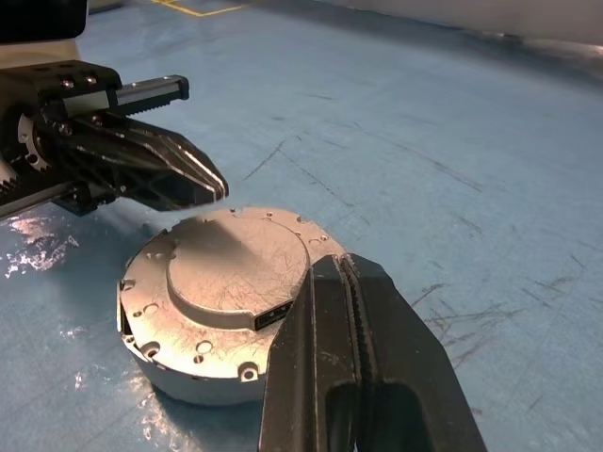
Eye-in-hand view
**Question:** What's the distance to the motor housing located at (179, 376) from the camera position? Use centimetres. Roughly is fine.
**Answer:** 13 centimetres

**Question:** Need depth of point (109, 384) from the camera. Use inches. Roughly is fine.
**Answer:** 6 inches

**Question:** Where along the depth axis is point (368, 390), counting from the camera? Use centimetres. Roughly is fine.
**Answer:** 6 centimetres

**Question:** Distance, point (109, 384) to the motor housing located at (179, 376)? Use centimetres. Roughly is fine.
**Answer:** 6 centimetres

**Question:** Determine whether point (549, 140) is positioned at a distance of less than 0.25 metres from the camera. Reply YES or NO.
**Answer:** NO

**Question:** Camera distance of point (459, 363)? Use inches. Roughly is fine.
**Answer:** 7 inches

